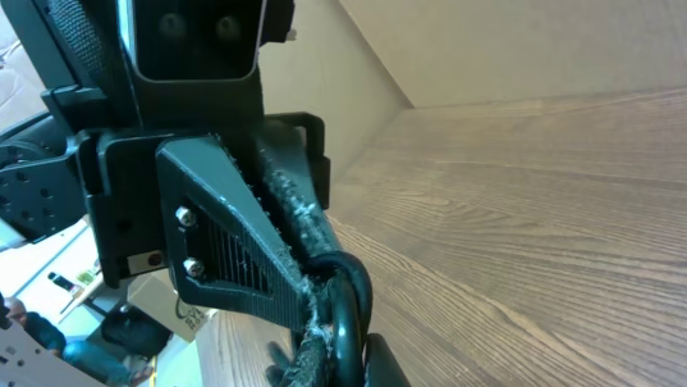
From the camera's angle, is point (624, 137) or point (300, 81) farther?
point (300, 81)

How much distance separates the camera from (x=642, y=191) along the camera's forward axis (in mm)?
454

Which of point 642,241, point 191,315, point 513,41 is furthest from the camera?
point 191,315

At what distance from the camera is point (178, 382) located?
2.985m

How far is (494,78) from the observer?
79.8 cm

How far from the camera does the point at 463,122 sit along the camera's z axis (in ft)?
2.865

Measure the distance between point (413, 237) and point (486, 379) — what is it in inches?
11.68

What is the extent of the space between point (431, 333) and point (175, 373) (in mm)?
3161

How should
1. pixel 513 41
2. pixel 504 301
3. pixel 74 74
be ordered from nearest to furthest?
1. pixel 74 74
2. pixel 504 301
3. pixel 513 41

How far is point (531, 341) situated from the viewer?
16.43 inches

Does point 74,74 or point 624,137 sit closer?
point 74,74

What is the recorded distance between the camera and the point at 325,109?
111.6 cm

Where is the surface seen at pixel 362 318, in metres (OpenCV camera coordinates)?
(0.005, 0.029, 0.096)

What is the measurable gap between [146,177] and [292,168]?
0.054 meters

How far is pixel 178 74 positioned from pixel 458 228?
1.772 feet

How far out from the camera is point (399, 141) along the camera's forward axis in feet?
3.380

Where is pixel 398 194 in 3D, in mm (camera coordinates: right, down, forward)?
(112, 2, 841)

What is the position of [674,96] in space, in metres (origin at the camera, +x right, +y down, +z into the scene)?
(0.432, -0.126, 0.523)

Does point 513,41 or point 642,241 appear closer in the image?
point 642,241

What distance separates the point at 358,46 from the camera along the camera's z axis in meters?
1.118

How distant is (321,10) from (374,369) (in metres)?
1.117

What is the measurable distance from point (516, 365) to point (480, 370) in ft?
0.129

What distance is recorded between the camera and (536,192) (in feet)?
1.862
